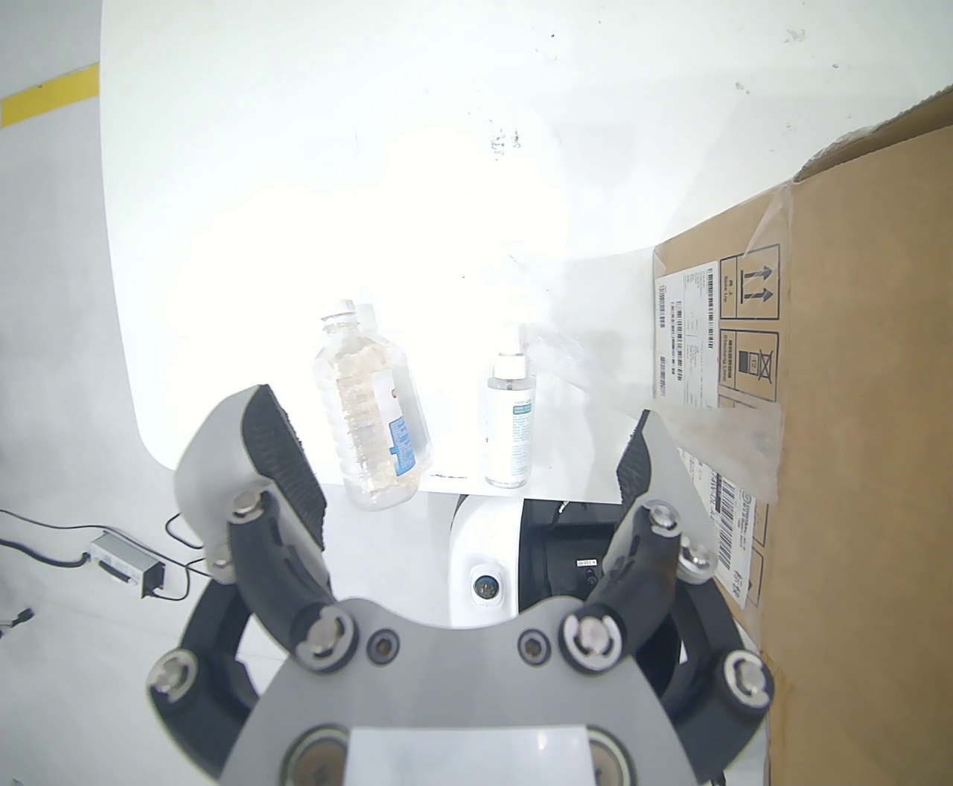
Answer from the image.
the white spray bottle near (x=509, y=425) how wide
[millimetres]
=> 42 millimetres
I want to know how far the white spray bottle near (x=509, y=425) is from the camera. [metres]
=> 0.299 metres
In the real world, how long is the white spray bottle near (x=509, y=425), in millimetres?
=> 141 millimetres
